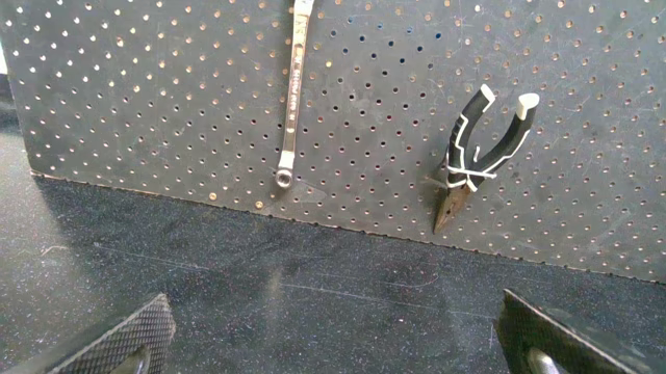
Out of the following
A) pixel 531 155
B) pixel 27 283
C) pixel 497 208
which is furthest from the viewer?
pixel 497 208

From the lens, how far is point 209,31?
0.302 metres

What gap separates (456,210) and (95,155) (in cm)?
39.0

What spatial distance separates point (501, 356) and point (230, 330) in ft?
0.701

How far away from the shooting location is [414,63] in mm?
298

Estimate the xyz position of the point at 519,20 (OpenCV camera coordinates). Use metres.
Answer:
(0.161, -0.140, 0.278)

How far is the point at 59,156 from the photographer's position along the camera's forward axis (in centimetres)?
36.7

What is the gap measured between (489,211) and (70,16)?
44.8 centimetres

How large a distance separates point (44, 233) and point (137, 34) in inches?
7.95

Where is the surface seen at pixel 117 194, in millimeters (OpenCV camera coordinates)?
(-231, 7, 370)

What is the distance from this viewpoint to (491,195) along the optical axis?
34.7 cm

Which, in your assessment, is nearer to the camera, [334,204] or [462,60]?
[462,60]

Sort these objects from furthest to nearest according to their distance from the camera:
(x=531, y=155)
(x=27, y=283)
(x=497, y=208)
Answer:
(x=497, y=208) > (x=531, y=155) > (x=27, y=283)

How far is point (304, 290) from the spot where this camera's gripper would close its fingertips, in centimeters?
20.7

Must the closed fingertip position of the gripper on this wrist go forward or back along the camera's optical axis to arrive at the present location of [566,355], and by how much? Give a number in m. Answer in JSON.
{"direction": "back", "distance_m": 0.033}

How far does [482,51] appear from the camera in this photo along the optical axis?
0.952ft

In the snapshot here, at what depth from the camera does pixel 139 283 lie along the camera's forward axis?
27.6 centimetres

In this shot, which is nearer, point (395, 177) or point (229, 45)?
point (229, 45)

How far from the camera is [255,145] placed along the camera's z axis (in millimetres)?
344

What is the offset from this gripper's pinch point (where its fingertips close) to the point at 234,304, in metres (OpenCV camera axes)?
(-0.074, 0.059, 0.176)

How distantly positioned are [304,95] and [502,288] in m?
0.271

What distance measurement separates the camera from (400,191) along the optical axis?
1.157ft

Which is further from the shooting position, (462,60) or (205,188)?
(205,188)

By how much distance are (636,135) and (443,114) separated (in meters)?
0.178

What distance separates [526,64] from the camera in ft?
0.958

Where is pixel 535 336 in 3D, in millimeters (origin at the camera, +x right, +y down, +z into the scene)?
(46, 32, 73)

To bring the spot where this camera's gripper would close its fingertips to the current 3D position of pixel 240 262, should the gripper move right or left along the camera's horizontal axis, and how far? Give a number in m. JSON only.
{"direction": "left", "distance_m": 0.079}
